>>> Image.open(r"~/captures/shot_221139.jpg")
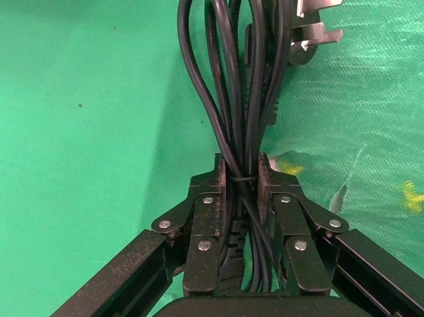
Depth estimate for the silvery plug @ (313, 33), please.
approximately 132 millimetres
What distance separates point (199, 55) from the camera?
approximately 167 millimetres
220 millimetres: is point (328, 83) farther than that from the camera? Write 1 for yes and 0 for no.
0
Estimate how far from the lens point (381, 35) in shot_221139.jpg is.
approximately 133 millimetres
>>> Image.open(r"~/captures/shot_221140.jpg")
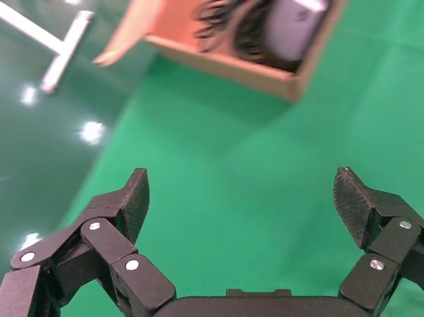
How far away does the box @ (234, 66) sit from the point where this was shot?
approximately 289 millimetres
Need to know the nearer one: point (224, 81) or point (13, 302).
point (13, 302)
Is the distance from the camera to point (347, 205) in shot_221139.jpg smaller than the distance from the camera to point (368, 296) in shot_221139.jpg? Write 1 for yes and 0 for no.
0
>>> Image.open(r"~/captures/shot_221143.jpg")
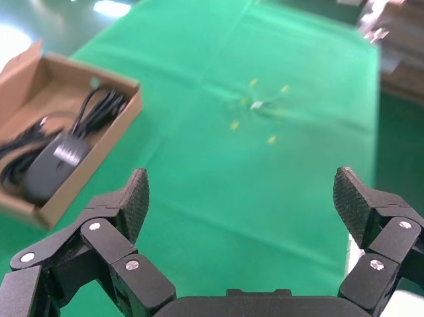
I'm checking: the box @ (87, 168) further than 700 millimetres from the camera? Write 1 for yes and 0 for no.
0
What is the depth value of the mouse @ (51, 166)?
approximately 363 millimetres
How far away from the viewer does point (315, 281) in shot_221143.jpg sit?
approximately 335 millimetres
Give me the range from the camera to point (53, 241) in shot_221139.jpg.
approximately 234 millimetres
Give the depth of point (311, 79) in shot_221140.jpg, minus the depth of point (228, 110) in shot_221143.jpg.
-213 millimetres
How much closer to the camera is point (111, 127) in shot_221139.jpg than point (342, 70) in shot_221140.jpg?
84 millimetres
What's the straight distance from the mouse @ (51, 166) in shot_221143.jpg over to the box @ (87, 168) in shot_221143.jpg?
approximately 44 millimetres
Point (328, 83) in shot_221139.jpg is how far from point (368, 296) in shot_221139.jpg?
approximately 101 millimetres
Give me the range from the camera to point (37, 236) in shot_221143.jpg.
approximately 359 millimetres
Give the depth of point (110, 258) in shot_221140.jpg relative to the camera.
approximately 89 millimetres
